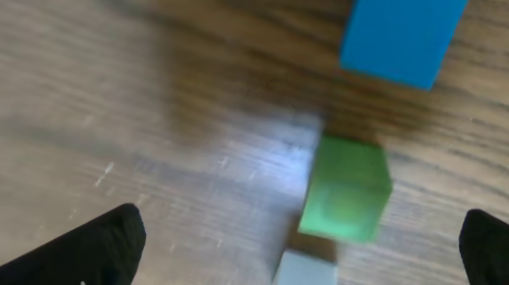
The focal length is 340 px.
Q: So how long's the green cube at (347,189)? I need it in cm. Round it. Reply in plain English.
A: In the real world, the longest dimension of the green cube at (347,189) is about 4cm.
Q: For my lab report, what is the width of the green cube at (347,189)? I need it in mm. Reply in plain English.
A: The green cube at (347,189) is roughly 26mm across.
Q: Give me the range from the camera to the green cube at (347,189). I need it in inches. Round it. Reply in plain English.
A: The camera is separated from the green cube at (347,189) by 4in.
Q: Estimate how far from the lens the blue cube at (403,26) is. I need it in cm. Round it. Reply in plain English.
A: Looking through the camera, the blue cube at (403,26) is about 9cm away.
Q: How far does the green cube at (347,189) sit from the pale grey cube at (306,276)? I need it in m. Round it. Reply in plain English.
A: The green cube at (347,189) lies at a distance from the pale grey cube at (306,276) of about 0.06m.
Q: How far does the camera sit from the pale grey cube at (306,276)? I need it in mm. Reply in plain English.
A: Relative to the camera, the pale grey cube at (306,276) sits at a depth of 144mm.
